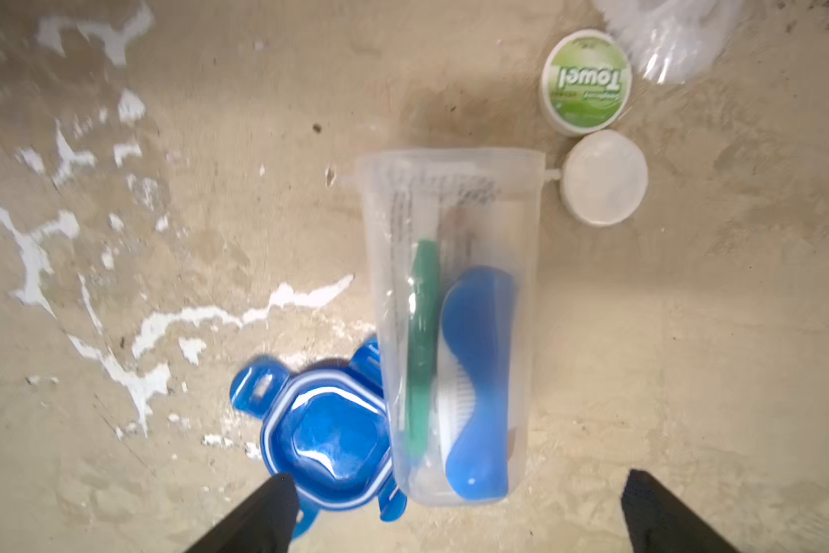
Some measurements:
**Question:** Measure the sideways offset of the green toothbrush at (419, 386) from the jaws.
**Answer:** 1.7 cm to the left.

